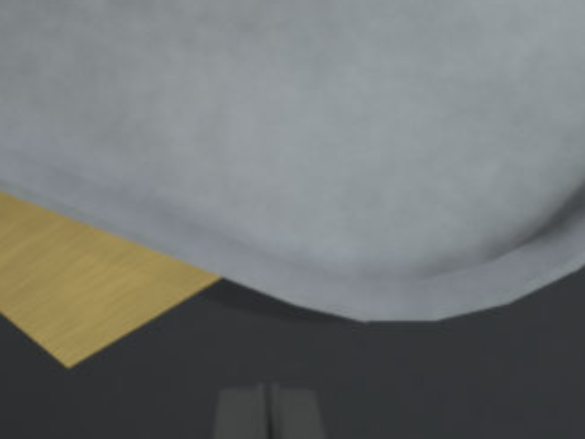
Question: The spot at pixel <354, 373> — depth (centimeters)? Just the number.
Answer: 24.9

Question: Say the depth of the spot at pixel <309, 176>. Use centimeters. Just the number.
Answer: 20.3

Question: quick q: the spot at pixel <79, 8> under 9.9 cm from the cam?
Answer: No.

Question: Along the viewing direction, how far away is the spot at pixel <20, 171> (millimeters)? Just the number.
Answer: 188

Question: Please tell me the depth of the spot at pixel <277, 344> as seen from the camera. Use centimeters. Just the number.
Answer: 24.1

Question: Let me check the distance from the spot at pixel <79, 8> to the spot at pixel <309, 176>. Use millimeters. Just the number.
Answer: 70

